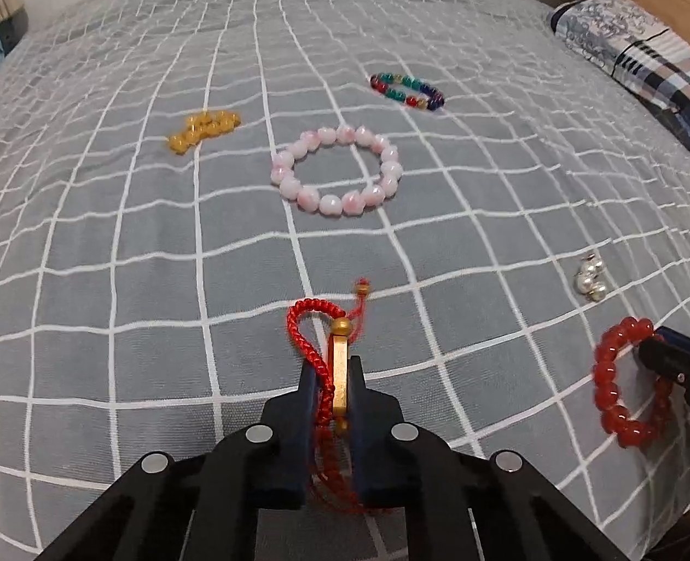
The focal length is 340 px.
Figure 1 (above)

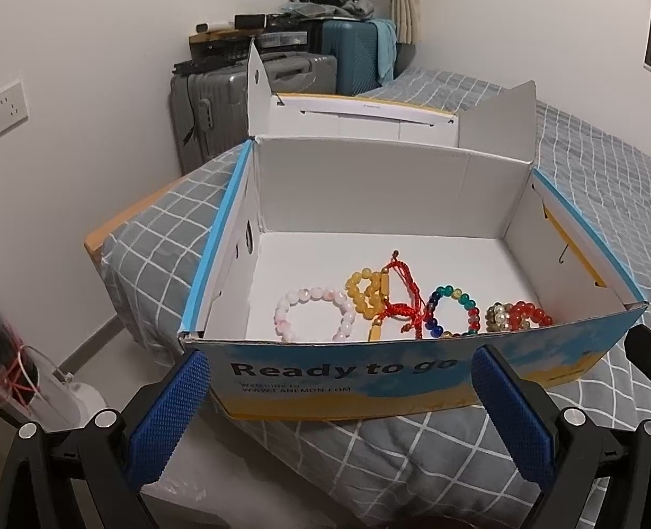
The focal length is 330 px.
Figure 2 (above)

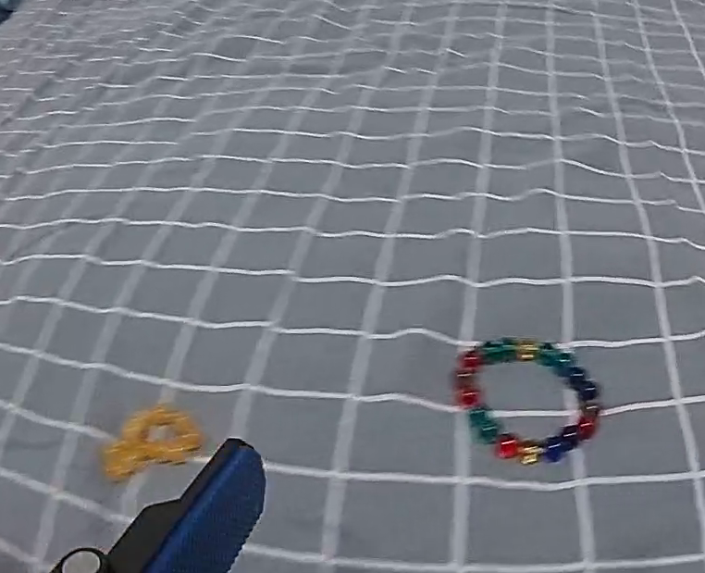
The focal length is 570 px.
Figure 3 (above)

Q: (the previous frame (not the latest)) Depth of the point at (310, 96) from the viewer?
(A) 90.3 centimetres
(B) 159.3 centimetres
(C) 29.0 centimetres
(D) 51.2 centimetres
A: (D)
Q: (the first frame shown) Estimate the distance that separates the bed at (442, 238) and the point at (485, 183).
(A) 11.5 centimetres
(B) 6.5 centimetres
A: (B)
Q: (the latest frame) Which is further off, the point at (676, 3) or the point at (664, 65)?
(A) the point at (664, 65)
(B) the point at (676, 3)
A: (B)
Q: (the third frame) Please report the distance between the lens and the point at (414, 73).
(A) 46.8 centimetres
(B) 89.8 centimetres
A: (A)
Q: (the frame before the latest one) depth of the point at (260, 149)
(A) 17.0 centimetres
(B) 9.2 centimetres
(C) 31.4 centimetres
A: (C)
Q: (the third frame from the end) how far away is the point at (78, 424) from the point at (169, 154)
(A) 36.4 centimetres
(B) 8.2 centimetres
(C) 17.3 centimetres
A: (C)
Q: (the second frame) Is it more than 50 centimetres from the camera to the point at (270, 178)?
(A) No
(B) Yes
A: (A)
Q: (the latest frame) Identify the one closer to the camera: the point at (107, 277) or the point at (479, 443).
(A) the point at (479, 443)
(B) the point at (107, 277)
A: (A)
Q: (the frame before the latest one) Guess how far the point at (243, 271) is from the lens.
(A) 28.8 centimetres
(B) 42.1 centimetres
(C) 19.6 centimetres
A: (A)
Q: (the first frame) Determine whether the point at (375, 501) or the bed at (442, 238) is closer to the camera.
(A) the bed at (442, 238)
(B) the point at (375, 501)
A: (B)
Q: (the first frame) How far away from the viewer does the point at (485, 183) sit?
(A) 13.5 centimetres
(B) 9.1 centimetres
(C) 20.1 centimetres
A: (C)
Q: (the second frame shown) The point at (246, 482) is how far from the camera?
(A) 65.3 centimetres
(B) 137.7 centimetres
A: (A)
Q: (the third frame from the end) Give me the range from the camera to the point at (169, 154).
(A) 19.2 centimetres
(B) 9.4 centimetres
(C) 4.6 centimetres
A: (A)
